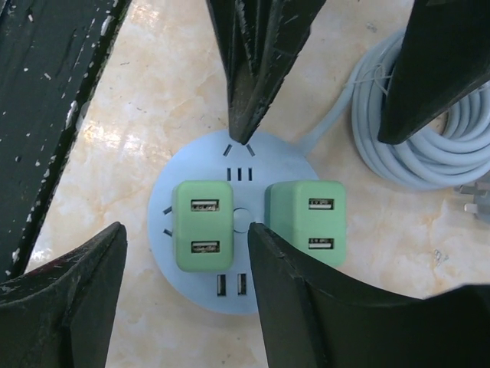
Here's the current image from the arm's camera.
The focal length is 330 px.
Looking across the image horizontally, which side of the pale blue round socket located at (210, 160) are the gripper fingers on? left
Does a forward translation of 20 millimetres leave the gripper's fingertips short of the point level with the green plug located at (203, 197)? no
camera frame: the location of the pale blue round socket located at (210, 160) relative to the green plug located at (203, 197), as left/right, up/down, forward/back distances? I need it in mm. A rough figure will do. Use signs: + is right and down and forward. (+5, -20, +48)
